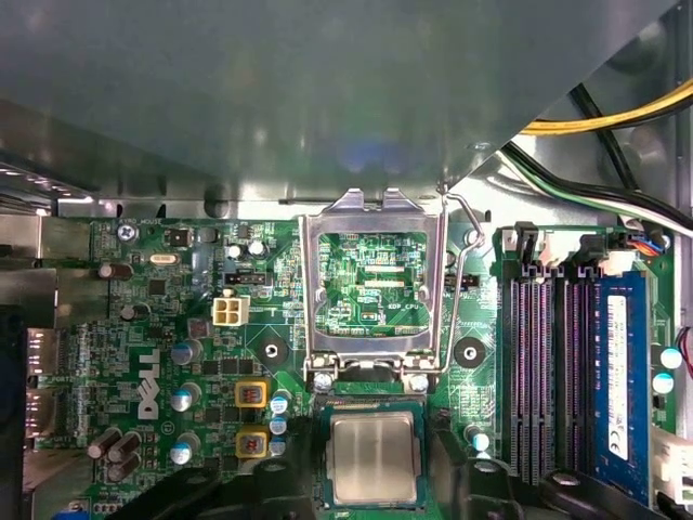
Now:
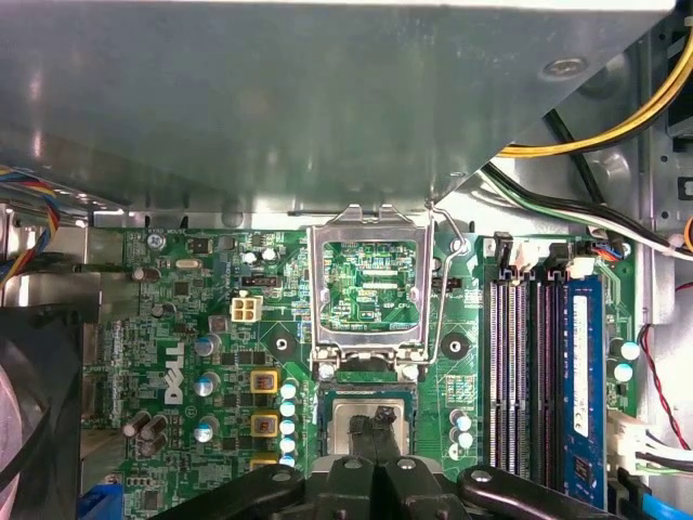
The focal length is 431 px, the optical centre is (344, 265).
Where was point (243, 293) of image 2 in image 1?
[227, 292]
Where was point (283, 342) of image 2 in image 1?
[273, 349]
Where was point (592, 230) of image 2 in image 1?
[626, 220]
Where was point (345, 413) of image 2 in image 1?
[345, 430]
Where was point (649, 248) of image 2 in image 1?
[689, 240]
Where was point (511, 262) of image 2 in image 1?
[536, 257]
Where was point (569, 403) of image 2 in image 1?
[601, 419]
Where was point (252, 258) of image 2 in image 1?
[237, 252]
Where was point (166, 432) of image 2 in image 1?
[139, 452]
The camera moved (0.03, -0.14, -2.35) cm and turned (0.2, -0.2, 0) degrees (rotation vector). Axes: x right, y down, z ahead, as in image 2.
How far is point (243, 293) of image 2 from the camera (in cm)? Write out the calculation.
Match in image 1: (227, 292)
Lens distortion: small
Corrected for the turn = (227, 292) rotated by (-0.2, 0.2, 0) degrees = (229, 293)
Disparity in x = 229 - 243 = -14 px
Pixels from centre = 229 - 344 = -115 px
Depth = (focal length * move right - pixels from centre * move ahead) / disparity = (431 * 0.03 - (-115) * (-2.35)) / (-14) = (12.93 - 270.25) / (-14) = -257.32 / (-14) = 18.4 cm
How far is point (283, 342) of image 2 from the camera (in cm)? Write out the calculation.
Match in image 1: (273, 349)
Lens distortion: small
Corrected for the turn = (273, 349) rotated by (-0.2, 0.2, 0) degrees = (274, 351)
Disparity in x = 274 - 283 = -9 px, too small to triangulate
Depth: about 18.5 cm
